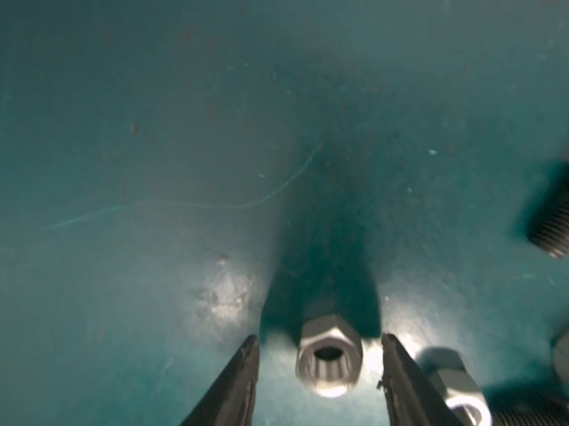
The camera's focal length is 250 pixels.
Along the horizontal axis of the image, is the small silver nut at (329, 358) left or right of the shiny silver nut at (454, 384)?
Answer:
left
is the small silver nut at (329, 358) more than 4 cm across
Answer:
no
